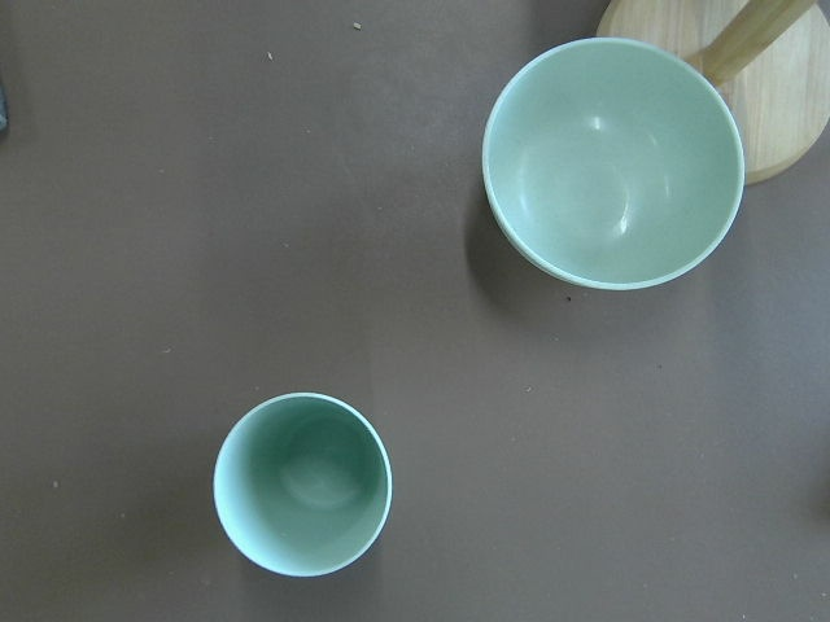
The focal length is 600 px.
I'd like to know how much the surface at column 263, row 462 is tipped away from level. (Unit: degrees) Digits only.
83
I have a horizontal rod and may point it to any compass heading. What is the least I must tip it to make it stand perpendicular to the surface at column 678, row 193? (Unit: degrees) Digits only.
36
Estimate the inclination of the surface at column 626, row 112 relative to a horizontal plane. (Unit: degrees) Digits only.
55
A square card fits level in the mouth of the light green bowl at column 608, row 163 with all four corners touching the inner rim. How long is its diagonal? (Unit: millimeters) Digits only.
126
